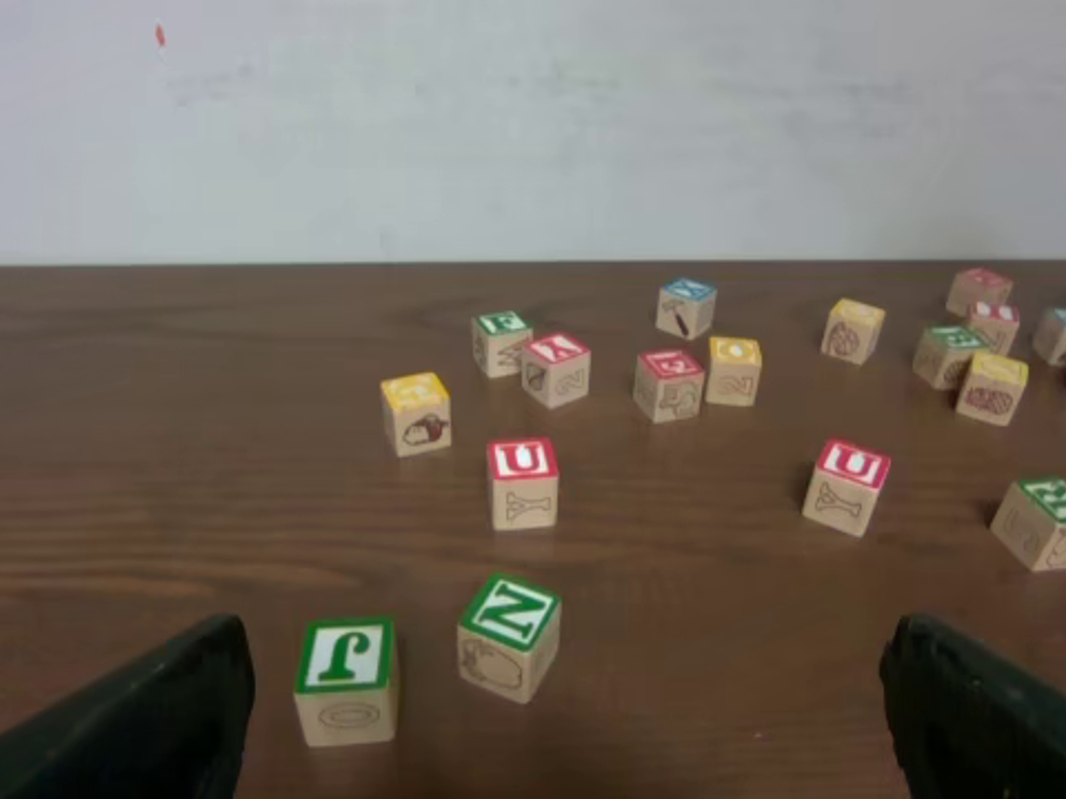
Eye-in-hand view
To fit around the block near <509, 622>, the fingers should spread 3.8 cm.
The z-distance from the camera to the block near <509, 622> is 25.7 cm.
